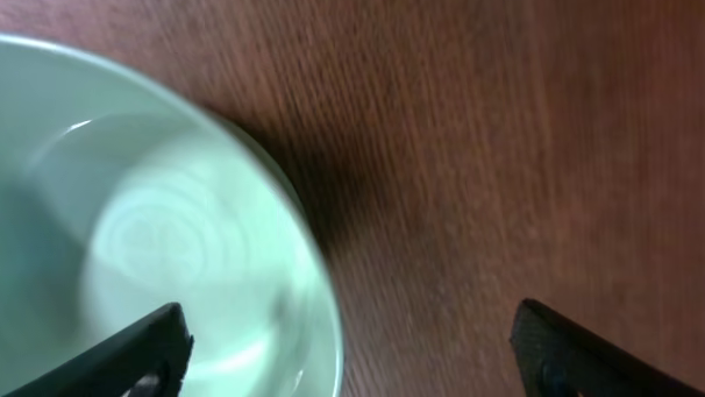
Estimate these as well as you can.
To line the gripper up with the white bowl located at (140, 214) in its own frame, it must move 1.3cm up.
Projected onto the approach axis, the distance from the fingertips to the white bowl located at (140, 214) comes to 3.2cm.
To reach the white bowl located at (140, 214), the hand has to go left.
